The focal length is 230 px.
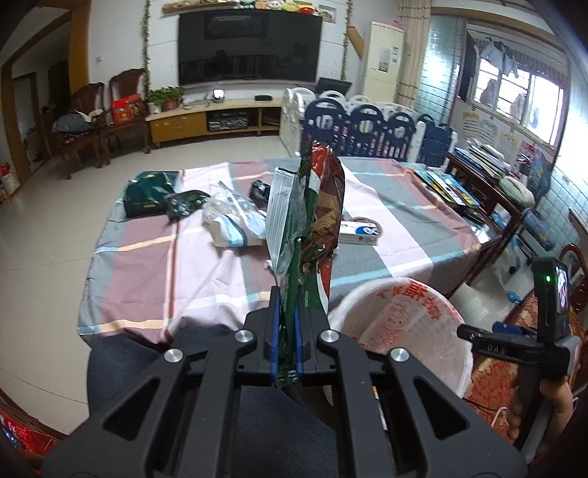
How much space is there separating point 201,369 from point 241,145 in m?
2.333

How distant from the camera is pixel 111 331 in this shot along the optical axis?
26.0cm

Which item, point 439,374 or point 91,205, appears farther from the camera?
point 91,205

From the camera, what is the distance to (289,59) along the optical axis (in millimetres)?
2099

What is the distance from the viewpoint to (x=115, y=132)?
1.706 meters

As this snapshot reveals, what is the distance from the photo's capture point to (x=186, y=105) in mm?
2000

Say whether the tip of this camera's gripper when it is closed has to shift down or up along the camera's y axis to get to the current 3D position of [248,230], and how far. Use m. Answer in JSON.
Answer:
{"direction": "up", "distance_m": 0.046}

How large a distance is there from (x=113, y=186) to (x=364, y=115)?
7.322 feet

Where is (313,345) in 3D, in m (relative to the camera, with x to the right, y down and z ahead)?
(0.011, 0.040, 0.077)

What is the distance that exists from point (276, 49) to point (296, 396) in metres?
2.957

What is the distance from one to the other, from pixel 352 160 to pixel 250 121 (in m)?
1.824

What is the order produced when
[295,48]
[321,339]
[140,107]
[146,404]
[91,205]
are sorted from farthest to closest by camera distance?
[295,48] → [140,107] → [91,205] → [321,339] → [146,404]

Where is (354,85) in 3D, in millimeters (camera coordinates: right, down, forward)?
(950, -2052, 2482)

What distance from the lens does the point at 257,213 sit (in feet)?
1.429

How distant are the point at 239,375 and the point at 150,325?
31.0cm

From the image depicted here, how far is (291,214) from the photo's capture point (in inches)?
5.13

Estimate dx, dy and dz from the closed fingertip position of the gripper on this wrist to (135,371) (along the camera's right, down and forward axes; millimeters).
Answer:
(-174, 122, 54)

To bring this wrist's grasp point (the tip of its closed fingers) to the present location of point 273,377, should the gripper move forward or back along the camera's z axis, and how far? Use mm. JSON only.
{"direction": "back", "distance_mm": 65}

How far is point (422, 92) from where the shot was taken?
7.165 feet

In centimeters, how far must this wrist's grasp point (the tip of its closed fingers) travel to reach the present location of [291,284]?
2.7

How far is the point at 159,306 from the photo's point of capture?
1.051 feet

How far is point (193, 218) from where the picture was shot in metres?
0.493

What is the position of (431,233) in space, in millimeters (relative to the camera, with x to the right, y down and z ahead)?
(392, -7, 513)

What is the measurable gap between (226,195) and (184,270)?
0.174 meters

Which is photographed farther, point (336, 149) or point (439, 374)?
point (336, 149)

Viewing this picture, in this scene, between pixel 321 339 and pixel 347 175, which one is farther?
pixel 347 175

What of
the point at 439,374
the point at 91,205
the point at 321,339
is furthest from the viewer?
the point at 91,205
